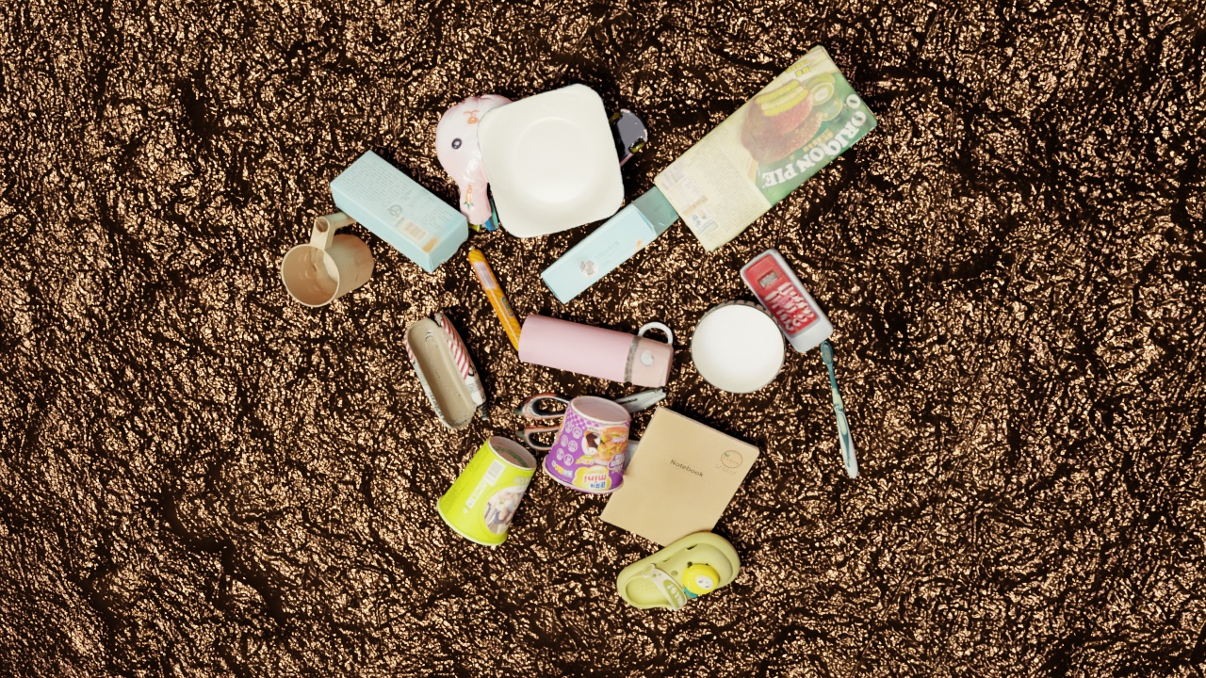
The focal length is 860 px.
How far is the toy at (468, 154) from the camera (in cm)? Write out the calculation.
Opposite edges: (486, 94), (472, 225)
Physical size across the line of sight ≈ 16.8 cm
Size in pixels = √((486 − 472)² + (225 − 94)²) = 132 px
Distance = focal length × physical size ÷ size in pixels = 860 × 16.8 ÷ 132 = 109.5 cm
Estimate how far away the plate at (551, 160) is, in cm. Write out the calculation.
Opposite edges: (533, 95), (572, 228)
Physical size across the line of sight ≈ 17.0 cm
Size in pixels = √((572 − 533)² + (228 − 95)²) = 139 px
Distance = focal length × physical size ÷ size in pixels = 860 × 17.0 ÷ 139 = 105.2 cm
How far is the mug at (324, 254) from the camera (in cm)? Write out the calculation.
Opposite edges: (285, 287), (366, 243)
Physical size across the line of sight ≈ 12.4 cm
Size in pixels = √((366 − 285)² + (287 − 243)²) = 92 px
Distance = focal length × physical size ÷ size in pixels = 860 × 12.4 ÷ 92 = 115.9 cm
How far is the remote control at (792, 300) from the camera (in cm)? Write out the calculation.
Opposite edges: (754, 258), (819, 344)
Physical size across the line of sight ≈ 13.6 cm
Size in pixels = √((819 − 754)² + (344 − 258)²) = 108 px
Distance = focal length × physical size ÷ size in pixels = 860 × 13.6 ÷ 108 = 108.3 cm
